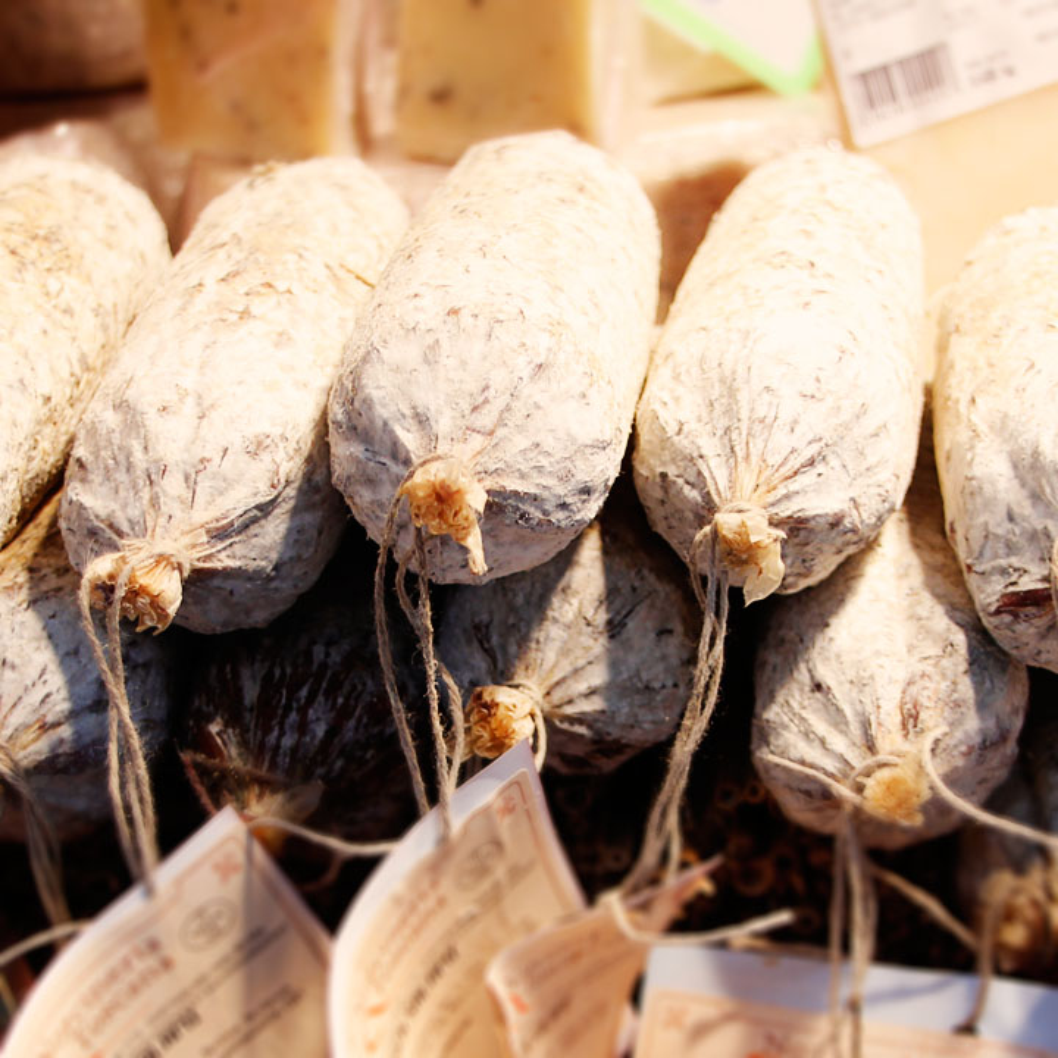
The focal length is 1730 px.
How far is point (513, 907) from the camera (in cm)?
35.0
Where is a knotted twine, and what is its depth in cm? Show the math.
Location: (431, 663)
Edge pixels: (404, 475), (445, 836)
Size in pixels = sqrt((445 - 404)^2 + (836 - 475)^2) = 363 px
True size: about 7.2 cm
Depth = focal length * true size / size in pixels = 1730 * 7.2 / 363 = 34.3 cm
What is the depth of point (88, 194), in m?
0.434
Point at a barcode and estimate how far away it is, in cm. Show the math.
Location: (905, 80)
Edge pixels: (860, 97), (951, 65)
Size in pixels = sqrt((951 - 860)^2 + (97 - 65)^2) = 96 px
True size: about 2.9 cm
Depth = focal length * true size / size in pixels = 1730 * 2.9 / 96 = 52.3 cm
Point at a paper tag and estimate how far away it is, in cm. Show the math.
Location: (581, 976)
Edge pixels: (510, 1041), (701, 869)
Size in pixels = sqrt((701 - 510)^2 + (1041 - 869)^2) = 257 px
True size: about 5.2 cm
Depth = focal length * true size / size in pixels = 1730 * 5.2 / 257 = 35.0 cm
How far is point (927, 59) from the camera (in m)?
0.507
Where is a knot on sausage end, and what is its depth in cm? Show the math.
Location: (448, 506)
Edge pixels: (423, 463), (487, 567)
Size in pixels = sqrt((487 - 423)^2 + (567 - 463)^2) = 122 px
True size: about 2.2 cm
Depth = focal length * true size / size in pixels = 1730 * 2.2 / 122 = 31.2 cm
